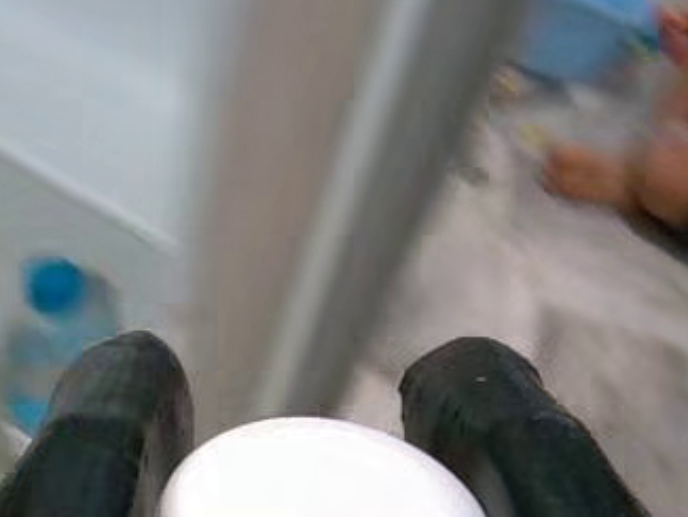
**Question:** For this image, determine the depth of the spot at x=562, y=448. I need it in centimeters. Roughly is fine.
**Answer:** That's 8 cm.

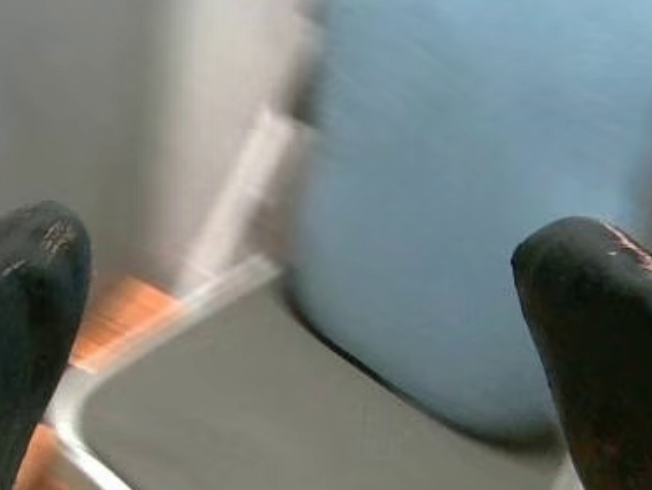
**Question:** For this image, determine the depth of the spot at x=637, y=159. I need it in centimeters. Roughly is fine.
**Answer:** That's 54 cm.

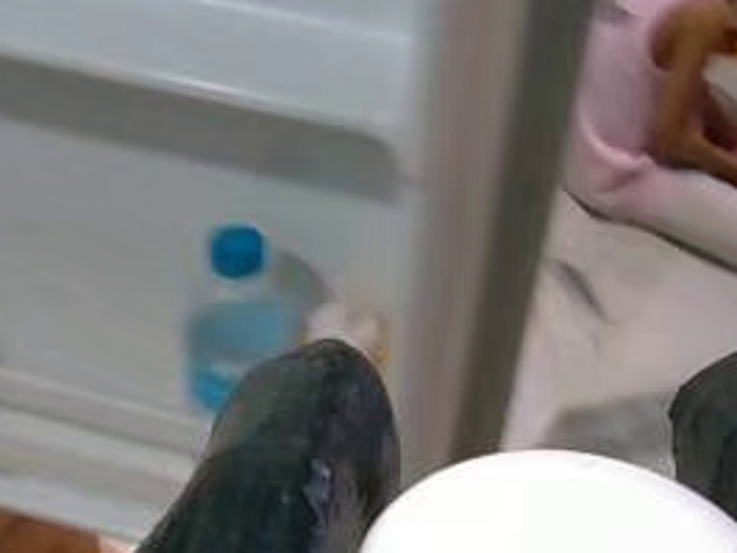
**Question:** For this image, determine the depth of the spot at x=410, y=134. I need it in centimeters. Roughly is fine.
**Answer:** That's 47 cm.

